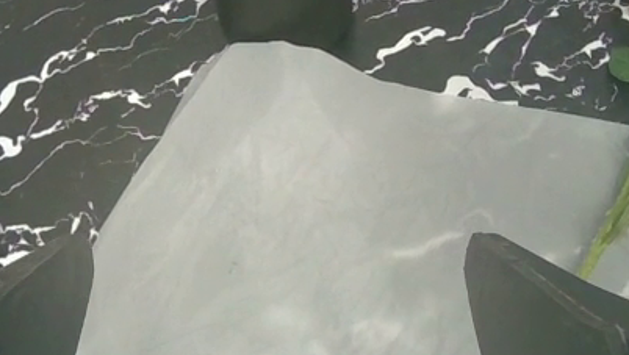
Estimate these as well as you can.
pixel (x=174, y=279) z-depth (cm) ... 42.2
pixel (x=74, y=155) camera distance (cm) ... 48.5
less depth (pixel (x=323, y=352) vs pixel (x=19, y=85)) ... pixel (x=323, y=352)
more distant: pixel (x=177, y=196) or pixel (x=113, y=11) ... pixel (x=113, y=11)
camera depth of pixel (x=229, y=266) (cm) ... 42.5
